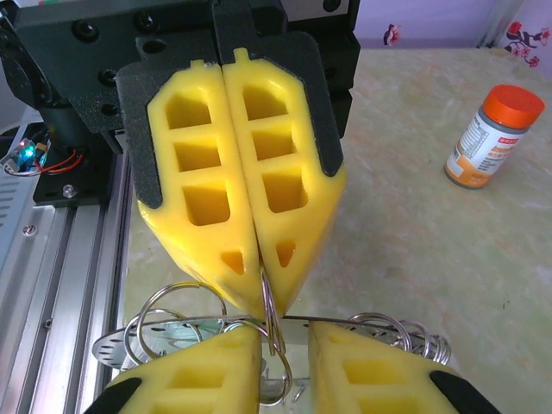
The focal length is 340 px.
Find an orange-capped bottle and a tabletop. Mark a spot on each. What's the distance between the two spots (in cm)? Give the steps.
Orange-capped bottle: pixel (493, 136), depth ≈ 34.3 cm
Tabletop: pixel (405, 233), depth ≈ 34.9 cm
Difference in the image plane ≈ 13.4 cm
Depth difference = 34.9 − 34.3 = 0.6 cm
Distance = √(difference in the image plane² + depth difference²) = √(13.4² + 0.6²) = 13.4 cm
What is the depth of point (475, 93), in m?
0.55
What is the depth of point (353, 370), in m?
0.07
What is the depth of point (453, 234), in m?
0.35
